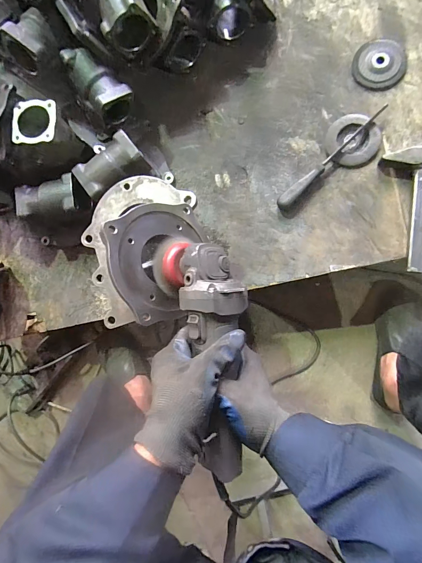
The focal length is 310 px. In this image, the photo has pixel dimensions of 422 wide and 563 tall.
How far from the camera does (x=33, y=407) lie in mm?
818

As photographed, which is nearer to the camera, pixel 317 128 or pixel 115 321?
pixel 115 321

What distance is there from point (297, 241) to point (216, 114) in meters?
0.321

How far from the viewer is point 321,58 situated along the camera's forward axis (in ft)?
2.089

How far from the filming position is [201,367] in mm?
311

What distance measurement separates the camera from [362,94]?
62.0 cm

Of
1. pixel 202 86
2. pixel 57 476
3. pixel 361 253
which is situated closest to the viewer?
pixel 57 476

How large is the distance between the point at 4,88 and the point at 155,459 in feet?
2.183

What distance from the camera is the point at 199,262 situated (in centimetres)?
36.1

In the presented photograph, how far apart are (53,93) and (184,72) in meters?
0.275

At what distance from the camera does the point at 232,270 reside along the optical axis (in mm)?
628

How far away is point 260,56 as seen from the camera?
65.4 cm

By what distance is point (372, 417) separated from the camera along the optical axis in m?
0.696

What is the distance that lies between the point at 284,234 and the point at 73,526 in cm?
53.8

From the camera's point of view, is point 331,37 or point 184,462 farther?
point 331,37

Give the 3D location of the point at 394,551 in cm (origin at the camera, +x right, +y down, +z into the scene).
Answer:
(14.6, 21.6, 25.0)

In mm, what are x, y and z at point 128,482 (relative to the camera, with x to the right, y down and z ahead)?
(-73, 178, 276)

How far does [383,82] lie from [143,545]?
2.655 ft

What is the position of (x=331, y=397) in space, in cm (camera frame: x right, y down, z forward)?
(27.8, 26.8, 72.2)

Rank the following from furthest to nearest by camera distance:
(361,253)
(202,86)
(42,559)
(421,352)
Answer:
(202,86), (361,253), (421,352), (42,559)

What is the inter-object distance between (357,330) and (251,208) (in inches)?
14.72

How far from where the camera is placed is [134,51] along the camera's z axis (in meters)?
0.592
